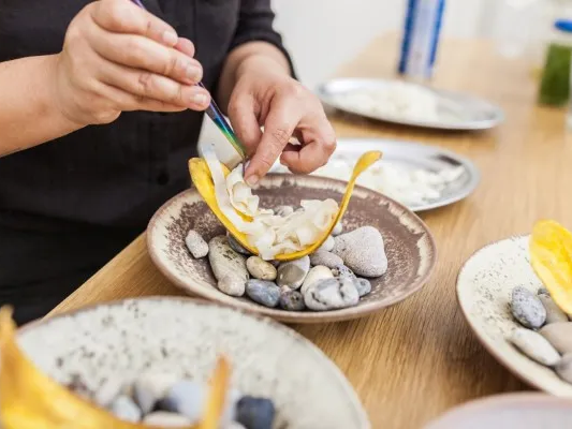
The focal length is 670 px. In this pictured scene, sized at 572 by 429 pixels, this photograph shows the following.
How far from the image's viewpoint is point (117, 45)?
475 millimetres

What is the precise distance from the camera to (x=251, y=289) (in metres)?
0.50

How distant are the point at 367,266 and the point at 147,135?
400mm

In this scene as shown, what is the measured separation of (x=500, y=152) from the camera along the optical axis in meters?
1.02

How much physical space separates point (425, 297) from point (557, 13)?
55.1 inches

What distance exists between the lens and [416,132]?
1.07 meters

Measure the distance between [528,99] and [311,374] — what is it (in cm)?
111

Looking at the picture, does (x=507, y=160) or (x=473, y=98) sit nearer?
(x=507, y=160)

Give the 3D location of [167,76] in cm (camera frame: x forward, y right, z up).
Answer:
(50, -9, 10)

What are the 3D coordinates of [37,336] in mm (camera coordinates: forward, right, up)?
(386, -146, -71)

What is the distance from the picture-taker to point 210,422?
0.30 meters

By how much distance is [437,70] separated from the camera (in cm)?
149

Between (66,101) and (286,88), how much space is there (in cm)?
24

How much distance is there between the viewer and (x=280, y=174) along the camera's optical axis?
683 millimetres

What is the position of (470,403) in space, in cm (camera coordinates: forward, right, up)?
(35, 10, -10)

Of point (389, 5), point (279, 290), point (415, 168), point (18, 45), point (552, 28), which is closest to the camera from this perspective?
point (279, 290)

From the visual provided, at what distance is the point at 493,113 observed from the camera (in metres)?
1.15

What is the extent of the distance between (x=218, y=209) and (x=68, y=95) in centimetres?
16

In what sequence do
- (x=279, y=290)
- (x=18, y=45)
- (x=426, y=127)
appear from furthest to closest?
(x=426, y=127), (x=18, y=45), (x=279, y=290)

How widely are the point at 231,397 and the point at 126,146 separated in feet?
1.72

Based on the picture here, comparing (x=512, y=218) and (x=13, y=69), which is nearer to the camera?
(x=13, y=69)

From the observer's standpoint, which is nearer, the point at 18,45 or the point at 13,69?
the point at 13,69

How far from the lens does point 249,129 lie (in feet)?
2.19
